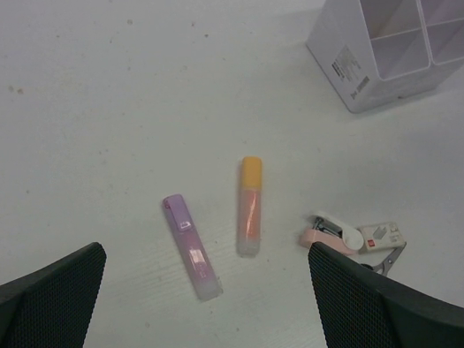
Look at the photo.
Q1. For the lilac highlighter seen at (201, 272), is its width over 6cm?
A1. nope

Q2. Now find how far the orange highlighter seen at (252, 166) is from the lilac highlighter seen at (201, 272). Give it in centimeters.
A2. about 13.8cm

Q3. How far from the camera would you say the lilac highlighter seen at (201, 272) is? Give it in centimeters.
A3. about 36.0cm

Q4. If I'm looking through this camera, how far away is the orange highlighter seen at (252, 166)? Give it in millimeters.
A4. about 407mm

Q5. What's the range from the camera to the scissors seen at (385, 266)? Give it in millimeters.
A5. about 410mm

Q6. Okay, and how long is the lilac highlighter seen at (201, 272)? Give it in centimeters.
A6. about 11.7cm

